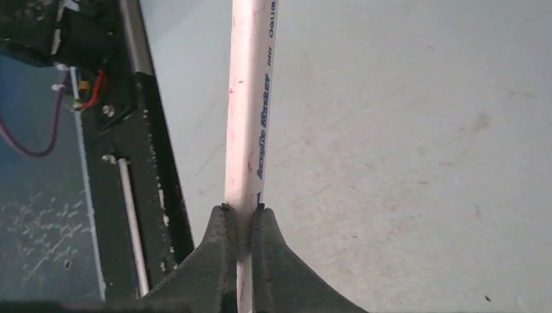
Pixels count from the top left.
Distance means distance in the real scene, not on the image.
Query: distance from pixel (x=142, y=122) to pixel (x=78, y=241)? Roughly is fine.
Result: about 18 cm
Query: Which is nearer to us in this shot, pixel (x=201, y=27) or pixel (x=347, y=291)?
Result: pixel (x=347, y=291)
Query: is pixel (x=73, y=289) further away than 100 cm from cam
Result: no
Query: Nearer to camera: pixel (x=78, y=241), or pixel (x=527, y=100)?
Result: pixel (x=527, y=100)
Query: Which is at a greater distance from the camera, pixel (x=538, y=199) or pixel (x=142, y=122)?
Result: pixel (x=142, y=122)
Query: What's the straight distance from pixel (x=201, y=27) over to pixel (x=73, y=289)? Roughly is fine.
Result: about 35 cm
